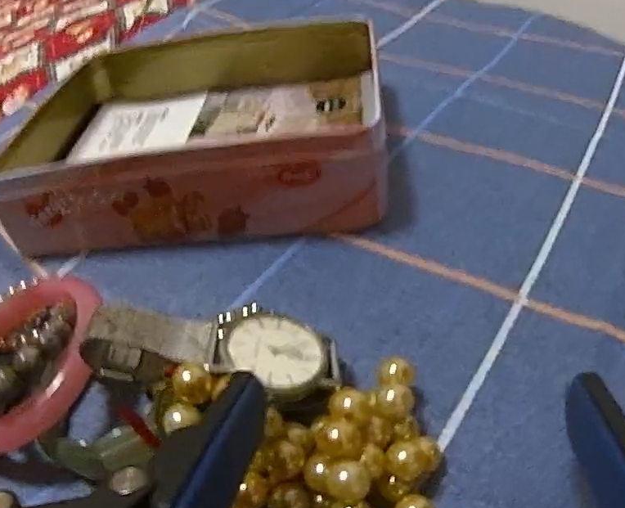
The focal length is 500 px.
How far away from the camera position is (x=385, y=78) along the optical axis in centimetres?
32.5

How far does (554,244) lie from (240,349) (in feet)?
0.446

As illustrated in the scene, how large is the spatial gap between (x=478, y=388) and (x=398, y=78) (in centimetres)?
23.8

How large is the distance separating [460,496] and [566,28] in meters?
0.402

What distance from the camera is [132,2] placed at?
559mm

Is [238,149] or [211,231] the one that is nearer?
[238,149]

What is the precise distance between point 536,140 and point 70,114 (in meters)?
0.291

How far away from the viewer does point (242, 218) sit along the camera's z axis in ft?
0.702

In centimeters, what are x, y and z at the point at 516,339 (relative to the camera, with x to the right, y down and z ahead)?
(7.1, 3.1, 16.3)

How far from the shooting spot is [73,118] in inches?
11.81

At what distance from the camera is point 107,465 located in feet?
0.443

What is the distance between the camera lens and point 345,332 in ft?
0.586

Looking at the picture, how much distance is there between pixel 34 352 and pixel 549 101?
305 mm

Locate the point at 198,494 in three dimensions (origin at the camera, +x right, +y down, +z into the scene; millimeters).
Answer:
(-21, 40, 76)

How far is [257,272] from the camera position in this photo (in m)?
0.207

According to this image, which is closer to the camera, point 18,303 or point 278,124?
point 18,303

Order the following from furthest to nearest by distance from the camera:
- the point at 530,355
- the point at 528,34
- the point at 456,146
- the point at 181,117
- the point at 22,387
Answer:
the point at 528,34 → the point at 181,117 → the point at 456,146 → the point at 530,355 → the point at 22,387

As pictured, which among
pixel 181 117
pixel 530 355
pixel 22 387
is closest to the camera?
pixel 22 387

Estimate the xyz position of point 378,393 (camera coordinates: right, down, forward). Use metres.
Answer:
(0.018, 0.040, 0.141)

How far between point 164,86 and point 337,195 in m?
0.199

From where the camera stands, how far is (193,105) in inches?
12.74

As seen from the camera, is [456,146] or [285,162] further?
[456,146]

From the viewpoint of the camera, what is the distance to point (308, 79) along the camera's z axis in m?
0.327
